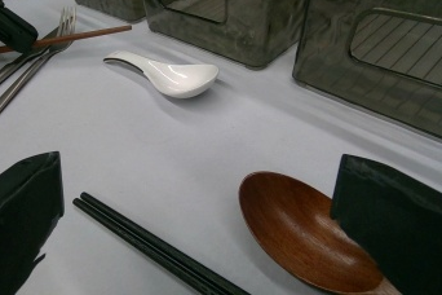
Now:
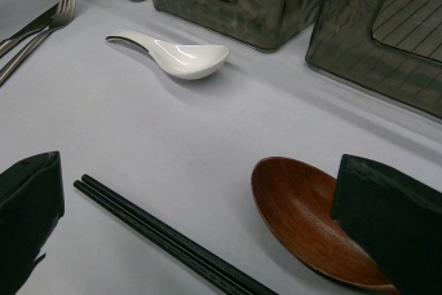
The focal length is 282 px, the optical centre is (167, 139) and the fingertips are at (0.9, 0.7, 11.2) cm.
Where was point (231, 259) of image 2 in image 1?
[222, 271]
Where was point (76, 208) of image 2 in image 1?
[76, 225]
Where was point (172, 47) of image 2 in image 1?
[165, 67]
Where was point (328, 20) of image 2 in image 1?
[311, 39]
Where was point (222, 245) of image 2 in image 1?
[213, 257]
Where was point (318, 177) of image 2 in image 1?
[303, 190]
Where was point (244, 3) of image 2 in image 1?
[233, 24]
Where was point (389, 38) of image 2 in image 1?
[368, 56]
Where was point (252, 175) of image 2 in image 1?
[240, 189]
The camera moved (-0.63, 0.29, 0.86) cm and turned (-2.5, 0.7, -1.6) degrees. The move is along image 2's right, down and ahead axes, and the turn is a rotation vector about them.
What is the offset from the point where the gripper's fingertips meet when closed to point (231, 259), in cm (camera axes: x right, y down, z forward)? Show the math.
In image 1: (222, 271)
Lens distortion: small
With the camera's turn undone = (222, 271) rotated by (2.5, -0.7, 1.6) degrees = (214, 257)
Shift in x = 214 - 231 = -17 px
Pixels from centre = 214 - 167 = 47 px
Depth = (focal length * move right - pixels from centre * move ahead) / shift = (282 * (-0.63) - 47 * 0.86) / (-17) = (-177.66 - 40.42) / (-17) = -218.08 / (-17) = 12.8 cm
Right of the camera = (x - centre x) * depth / focal length = (231 - 167) * 12.8 / 282 = 2.9 cm
Down from the camera = (y - centre y) * depth / focal length = (259 - 139) * 12.8 / 282 = 5.4 cm
Offset = (right, down, depth) - fingertips = (2.9, 5.4, 12.8) - (0.9, 0.7, 11.2) = (2.0, 4.7, 1.6) cm
Between the fingers? no
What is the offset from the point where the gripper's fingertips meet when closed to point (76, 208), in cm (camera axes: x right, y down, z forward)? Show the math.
In image 1: (76, 225)
Lens distortion: small
With the camera's turn undone = (76, 225) rotated by (2.5, -0.7, 1.6) degrees = (71, 209)
Shift in x = 71 - 76 = -5 px, too small to triangulate
Depth by eye: about 15.0 cm
Right of the camera = (x - centre x) * depth / focal length = (76 - 167) * 15.0 / 282 = -4.8 cm
Down from the camera = (y - centre y) * depth / focal length = (208 - 139) * 15.0 / 282 = 3.7 cm
Offset = (right, down, depth) - fingertips = (-4.8, 3.7, 15.0) - (0.9, 0.7, 11.2) = (-5.7, 3.0, 3.8) cm
Between the fingers? no
